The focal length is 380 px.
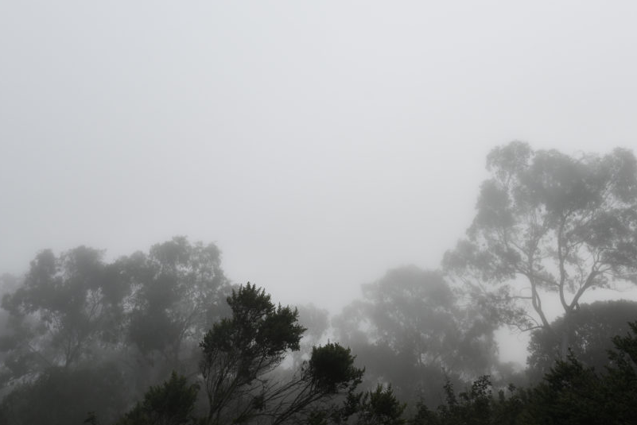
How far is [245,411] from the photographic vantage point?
14193 millimetres

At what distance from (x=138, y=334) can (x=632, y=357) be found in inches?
1389

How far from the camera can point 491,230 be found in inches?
1267

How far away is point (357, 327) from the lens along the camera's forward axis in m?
57.3

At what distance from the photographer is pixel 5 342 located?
122 ft

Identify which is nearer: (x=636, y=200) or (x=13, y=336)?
(x=636, y=200)

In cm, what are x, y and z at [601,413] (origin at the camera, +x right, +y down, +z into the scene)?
(661, 471, 862)

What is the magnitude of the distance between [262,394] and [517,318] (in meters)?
24.0

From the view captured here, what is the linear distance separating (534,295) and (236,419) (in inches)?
1001

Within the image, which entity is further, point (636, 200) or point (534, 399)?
point (636, 200)

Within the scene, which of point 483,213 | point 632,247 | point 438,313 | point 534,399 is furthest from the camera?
point 438,313

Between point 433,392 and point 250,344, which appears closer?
point 250,344

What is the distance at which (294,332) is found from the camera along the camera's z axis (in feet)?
49.8

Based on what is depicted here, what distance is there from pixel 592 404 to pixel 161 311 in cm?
3428

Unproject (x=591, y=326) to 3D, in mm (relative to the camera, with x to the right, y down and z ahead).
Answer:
(20163, 8518, 27452)

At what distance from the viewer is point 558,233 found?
28.9 meters

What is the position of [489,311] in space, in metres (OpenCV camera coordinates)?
(14.34, 8.40, 31.34)

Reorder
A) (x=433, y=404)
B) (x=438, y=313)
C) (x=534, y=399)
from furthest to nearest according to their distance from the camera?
(x=438, y=313) > (x=433, y=404) > (x=534, y=399)

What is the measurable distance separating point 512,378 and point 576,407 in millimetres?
31948

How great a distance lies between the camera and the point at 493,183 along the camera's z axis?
106ft

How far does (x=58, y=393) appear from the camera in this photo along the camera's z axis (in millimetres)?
31049

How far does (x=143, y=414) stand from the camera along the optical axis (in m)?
16.4

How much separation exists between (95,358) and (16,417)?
941cm
